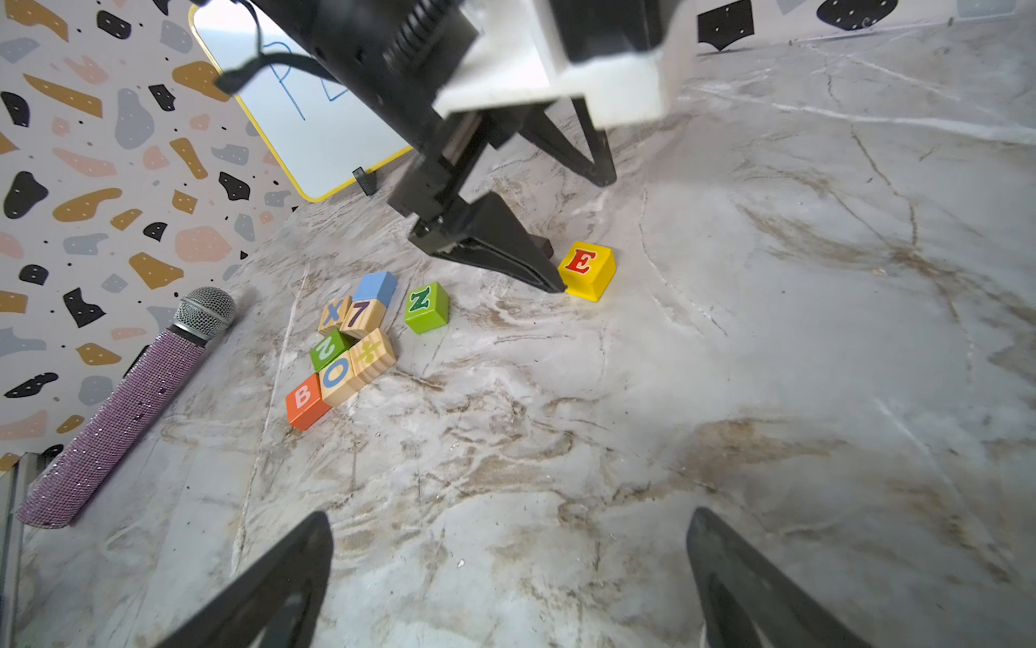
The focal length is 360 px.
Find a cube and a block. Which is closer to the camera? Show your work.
Cube: pixel (307, 406), depth: about 27.3 cm
Block: pixel (588, 266), depth: about 23.3 cm
Compare the depths: 23.3 < 27.3
Answer: block
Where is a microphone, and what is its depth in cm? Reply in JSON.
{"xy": [145, 397], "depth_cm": 36.5}
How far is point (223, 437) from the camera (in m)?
0.319
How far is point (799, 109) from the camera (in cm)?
25.9
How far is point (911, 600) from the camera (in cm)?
12.3
